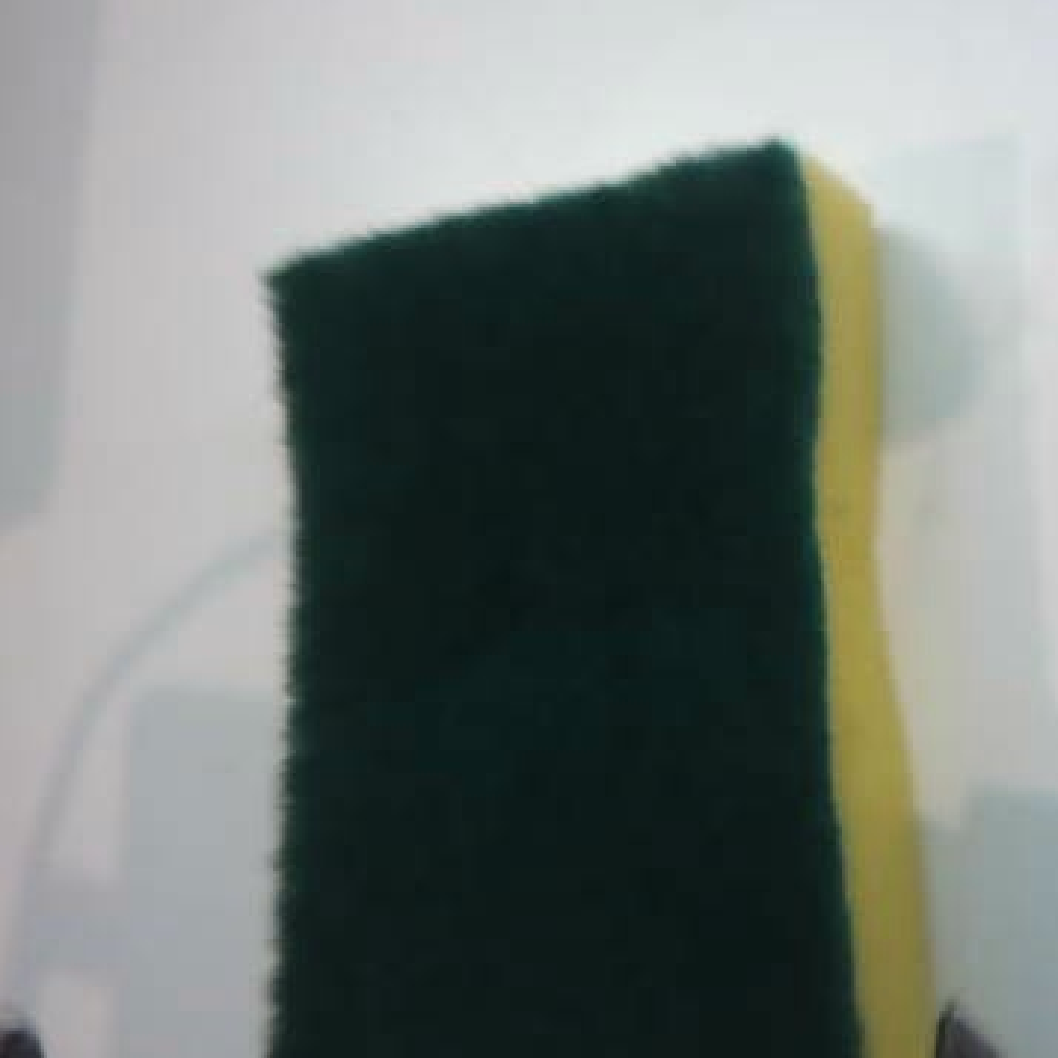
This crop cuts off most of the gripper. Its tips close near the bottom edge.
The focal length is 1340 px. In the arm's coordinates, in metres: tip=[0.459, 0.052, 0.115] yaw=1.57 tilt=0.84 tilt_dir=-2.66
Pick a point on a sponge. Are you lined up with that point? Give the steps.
Sponge: at (579, 694)
Where the gripper would land if lowered vertically: (738, 954)
Gap right in the picture: about -0.019 m
Gap up in the picture: about 0.025 m
Picture right, in the arm's axes = (cos(yaw), sin(yaw)) = (cos(1.57), sin(1.57)) = (0.001, 1.000)
Picture up, in the arm's axes = (-sin(yaw), cos(yaw)) = (-1.000, 0.001)
Move = gap right * picture right + gap up * picture up = -0.019 * (0.001, 1.000) + 0.025 * (-1.000, 0.001) = (-0.025, -0.019) m
Target = tip + move = (0.459, 0.052) + (-0.025, -0.019) = (0.434, 0.033) m
Distance to move = sqrt((-0.025)^2 + (-0.019)^2) = 0.031 m
Lined up (within 0.02 m)? 0.031 >= 0.02, so no
